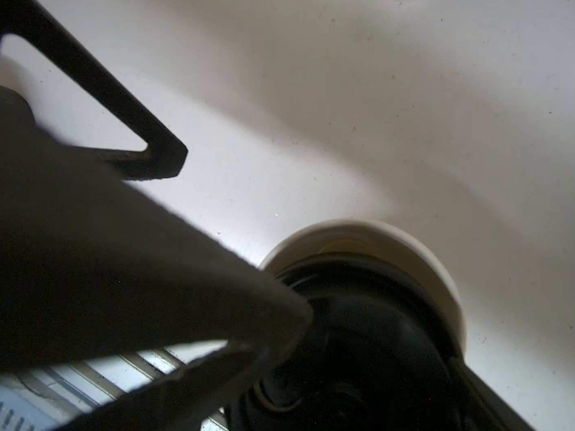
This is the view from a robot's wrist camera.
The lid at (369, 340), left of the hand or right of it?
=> right
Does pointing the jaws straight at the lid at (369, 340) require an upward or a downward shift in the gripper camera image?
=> up
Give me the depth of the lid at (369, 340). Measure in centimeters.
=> 8.4 cm
